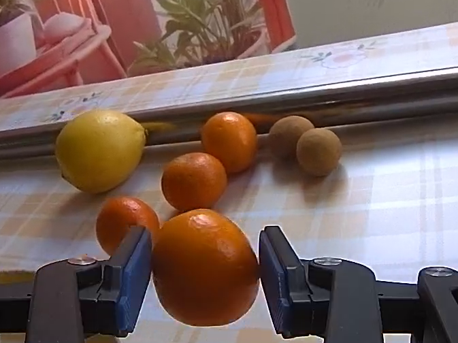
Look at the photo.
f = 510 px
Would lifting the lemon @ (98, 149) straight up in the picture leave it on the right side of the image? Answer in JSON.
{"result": "no"}

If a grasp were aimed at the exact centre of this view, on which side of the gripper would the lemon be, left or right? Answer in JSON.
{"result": "left"}

